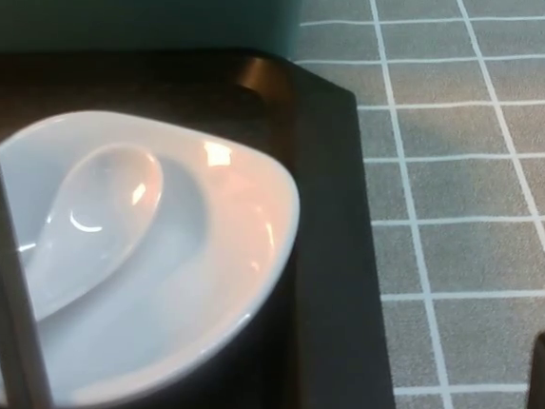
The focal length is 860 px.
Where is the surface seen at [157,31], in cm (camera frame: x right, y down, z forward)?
(-5.3, -8.0, 39.9)

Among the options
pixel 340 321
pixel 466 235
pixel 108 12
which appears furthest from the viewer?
pixel 108 12

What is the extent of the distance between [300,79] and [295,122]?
29mm

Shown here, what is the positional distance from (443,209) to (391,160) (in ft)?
0.119

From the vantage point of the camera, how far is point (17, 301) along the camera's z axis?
0.273m

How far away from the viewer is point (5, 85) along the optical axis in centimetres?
41.0

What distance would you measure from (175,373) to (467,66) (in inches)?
9.04

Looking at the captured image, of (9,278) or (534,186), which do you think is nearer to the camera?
(9,278)

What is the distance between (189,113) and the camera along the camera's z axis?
0.387 meters

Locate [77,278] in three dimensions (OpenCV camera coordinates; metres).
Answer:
(-0.067, 0.025, 0.305)

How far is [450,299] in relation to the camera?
0.301 metres

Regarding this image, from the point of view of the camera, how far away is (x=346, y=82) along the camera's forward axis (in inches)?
15.94

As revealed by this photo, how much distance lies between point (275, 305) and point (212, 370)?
2.9 cm

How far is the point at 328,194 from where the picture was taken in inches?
12.07

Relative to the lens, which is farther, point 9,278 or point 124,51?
point 124,51

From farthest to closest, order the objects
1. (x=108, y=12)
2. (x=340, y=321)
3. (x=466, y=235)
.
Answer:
(x=108, y=12) > (x=466, y=235) > (x=340, y=321)

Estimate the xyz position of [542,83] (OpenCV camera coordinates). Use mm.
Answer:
(126, -57, 395)

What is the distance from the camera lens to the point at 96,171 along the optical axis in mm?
324

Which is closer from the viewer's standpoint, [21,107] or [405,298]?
[405,298]

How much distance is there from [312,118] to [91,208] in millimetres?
91

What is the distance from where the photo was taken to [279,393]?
0.877ft

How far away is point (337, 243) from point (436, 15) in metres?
0.205

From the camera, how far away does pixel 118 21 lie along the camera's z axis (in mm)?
395
